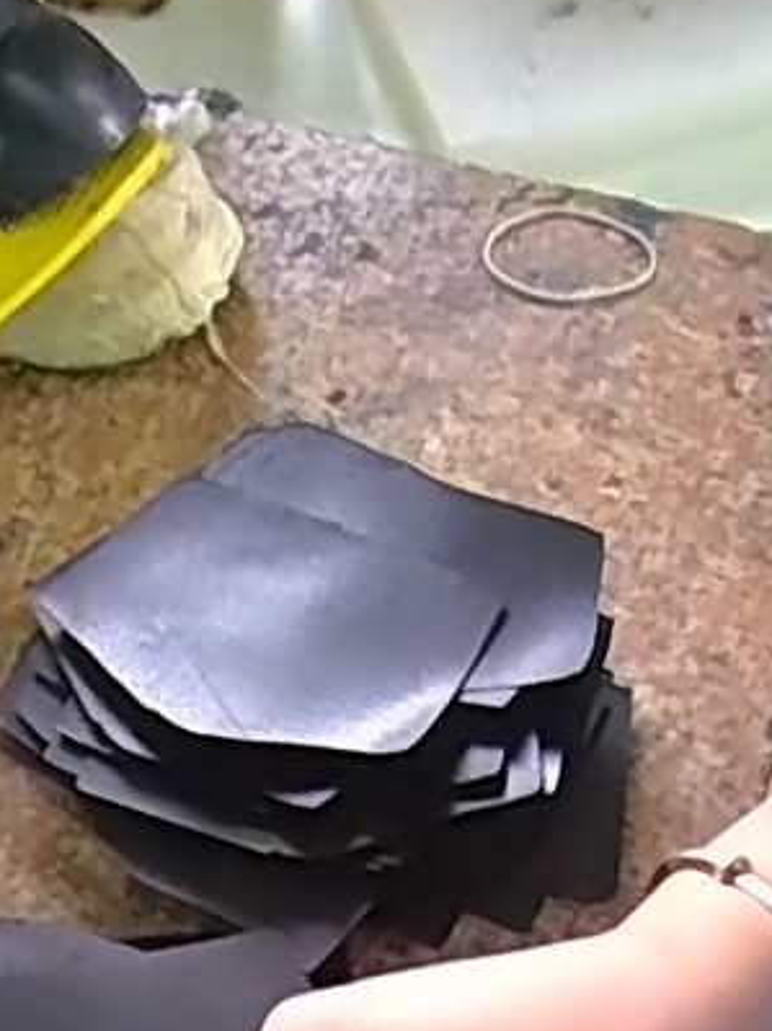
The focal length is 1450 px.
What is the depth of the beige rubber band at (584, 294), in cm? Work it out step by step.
Opposite edges: (479, 257), (658, 257)
Real span: about 6.6 cm
Span in the image = 658 - 479 = 179 px
Distance from the camera = focal length * real span / span in the image = 1450 * 6.6 / 179 = 53.5 cm
